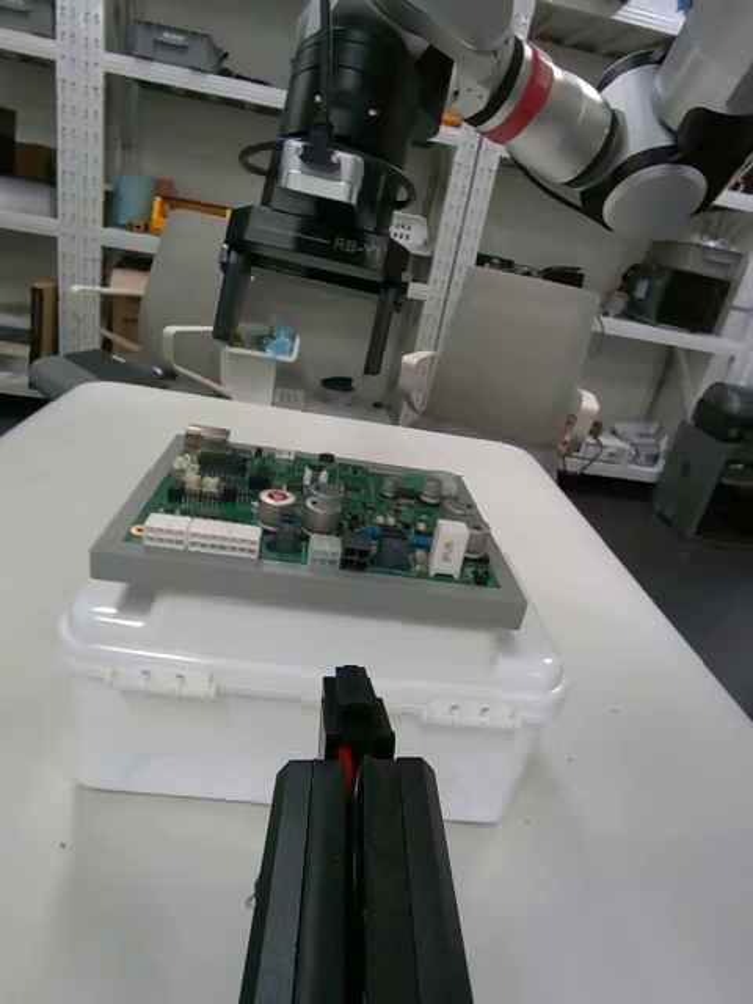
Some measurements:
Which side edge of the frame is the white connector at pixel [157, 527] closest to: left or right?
left
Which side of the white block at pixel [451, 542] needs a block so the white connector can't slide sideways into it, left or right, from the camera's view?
left
